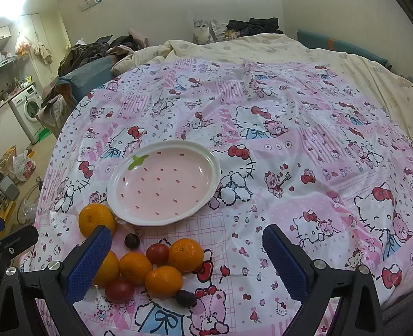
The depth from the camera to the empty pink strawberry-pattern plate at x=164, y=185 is 32 cm.
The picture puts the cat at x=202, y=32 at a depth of 112 cm.
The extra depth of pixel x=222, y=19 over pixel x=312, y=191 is 97 cm.
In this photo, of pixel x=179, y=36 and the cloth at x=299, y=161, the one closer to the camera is the cloth at x=299, y=161.
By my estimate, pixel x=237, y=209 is 26 cm from the camera.
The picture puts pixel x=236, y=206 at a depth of 26 cm.
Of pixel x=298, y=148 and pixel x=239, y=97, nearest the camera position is pixel x=298, y=148.
